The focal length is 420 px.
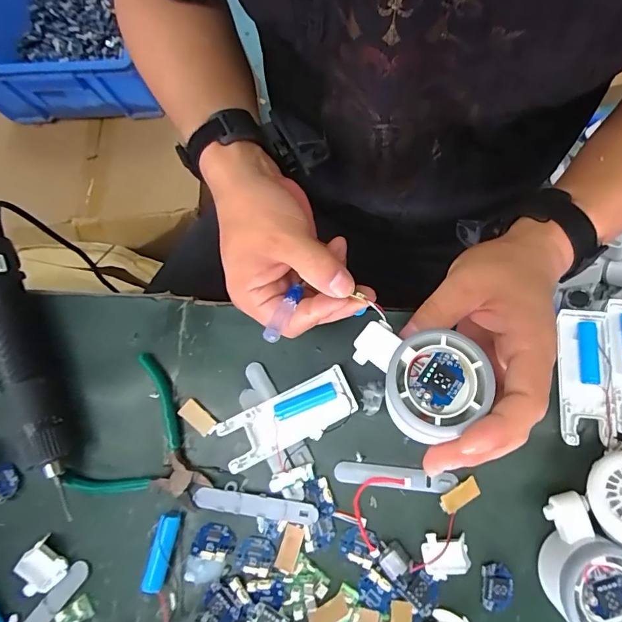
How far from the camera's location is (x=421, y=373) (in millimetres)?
233

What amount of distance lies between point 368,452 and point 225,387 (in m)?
0.128

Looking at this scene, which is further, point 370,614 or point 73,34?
point 73,34

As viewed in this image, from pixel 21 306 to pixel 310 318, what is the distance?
10.13 inches

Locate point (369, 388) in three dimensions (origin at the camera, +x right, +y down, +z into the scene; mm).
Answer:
(51, 63, 351)

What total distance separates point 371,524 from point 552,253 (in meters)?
0.240

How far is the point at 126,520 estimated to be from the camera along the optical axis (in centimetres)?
36.4

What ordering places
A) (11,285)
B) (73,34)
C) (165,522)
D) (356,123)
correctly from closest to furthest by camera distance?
(356,123) < (165,522) < (11,285) < (73,34)

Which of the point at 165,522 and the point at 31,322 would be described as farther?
the point at 31,322

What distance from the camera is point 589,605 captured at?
0.855ft

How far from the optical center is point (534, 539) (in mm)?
311

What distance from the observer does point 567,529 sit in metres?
0.285

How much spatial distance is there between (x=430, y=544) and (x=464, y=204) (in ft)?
0.950

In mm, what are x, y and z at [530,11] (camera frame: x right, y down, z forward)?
(113, -154, 190)

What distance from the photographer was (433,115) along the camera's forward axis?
0.289 meters

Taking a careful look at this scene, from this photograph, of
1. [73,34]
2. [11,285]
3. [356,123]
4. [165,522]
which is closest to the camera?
[356,123]

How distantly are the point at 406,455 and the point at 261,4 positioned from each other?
1.147 feet

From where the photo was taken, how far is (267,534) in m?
0.344

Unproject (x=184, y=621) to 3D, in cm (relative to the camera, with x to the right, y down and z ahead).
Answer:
(-8.6, 22.0, 33.7)

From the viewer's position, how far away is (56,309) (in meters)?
0.401

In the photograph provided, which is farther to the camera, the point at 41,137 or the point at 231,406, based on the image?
the point at 41,137

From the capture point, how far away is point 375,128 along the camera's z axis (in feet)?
0.935

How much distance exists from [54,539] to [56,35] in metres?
0.893
